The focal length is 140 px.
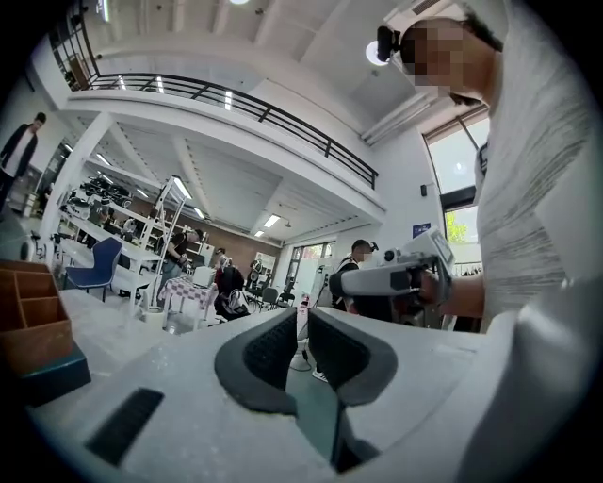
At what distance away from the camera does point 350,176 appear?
2250mm

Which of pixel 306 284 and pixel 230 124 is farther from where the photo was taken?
pixel 306 284

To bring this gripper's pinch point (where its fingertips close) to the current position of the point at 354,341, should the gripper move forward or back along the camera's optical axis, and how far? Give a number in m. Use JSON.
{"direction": "back", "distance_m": 0.048}

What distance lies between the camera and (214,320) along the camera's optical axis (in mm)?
2267

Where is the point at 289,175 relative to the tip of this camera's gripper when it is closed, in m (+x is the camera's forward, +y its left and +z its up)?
(1.873, 0.189, 0.941)

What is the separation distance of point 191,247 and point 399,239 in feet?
23.869

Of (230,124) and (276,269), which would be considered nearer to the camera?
(230,124)

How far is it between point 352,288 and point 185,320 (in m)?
3.139

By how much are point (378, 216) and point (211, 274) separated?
3164 mm

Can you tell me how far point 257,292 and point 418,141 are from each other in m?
5.987

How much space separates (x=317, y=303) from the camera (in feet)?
4.414

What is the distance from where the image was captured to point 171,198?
1571 millimetres

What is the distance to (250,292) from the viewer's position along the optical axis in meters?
4.588

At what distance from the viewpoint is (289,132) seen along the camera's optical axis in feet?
7.202

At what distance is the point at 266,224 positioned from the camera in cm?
412.8

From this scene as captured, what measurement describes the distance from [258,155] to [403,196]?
2595 mm

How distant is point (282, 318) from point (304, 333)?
1566 mm

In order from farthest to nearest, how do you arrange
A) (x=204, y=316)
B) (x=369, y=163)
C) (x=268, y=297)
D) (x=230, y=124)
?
(x=268, y=297)
(x=369, y=163)
(x=204, y=316)
(x=230, y=124)

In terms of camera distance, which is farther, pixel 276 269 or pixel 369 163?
pixel 276 269

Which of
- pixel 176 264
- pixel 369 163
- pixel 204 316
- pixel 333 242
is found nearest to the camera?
pixel 176 264

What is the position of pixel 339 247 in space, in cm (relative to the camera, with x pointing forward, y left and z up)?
(360.5, -97.0, -28.3)

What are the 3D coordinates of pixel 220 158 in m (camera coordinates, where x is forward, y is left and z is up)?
(2.282, 1.551, 1.470)

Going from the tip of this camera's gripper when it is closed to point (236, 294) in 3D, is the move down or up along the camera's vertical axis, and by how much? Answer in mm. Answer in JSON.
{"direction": "down", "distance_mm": 929}

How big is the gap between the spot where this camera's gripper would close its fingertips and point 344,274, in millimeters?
48

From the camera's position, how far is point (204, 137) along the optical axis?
4.742ft

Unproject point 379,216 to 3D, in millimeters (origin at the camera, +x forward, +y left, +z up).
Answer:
(2604, -1524, 399)

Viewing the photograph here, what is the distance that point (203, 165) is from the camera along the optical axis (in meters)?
2.518
